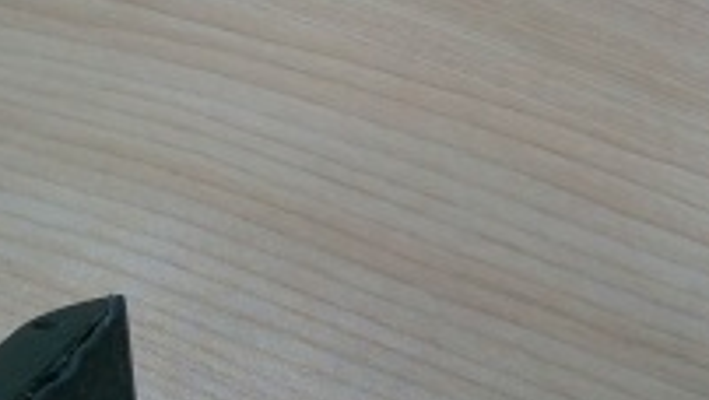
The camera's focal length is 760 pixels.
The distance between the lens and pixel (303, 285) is 0.14 m.
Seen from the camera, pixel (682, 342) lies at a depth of 0.14 m.
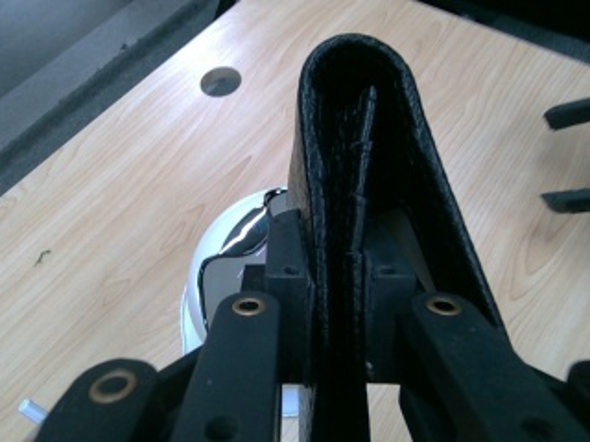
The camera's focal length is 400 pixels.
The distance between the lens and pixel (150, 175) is 0.41 m.
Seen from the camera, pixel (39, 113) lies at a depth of 1.19 m.
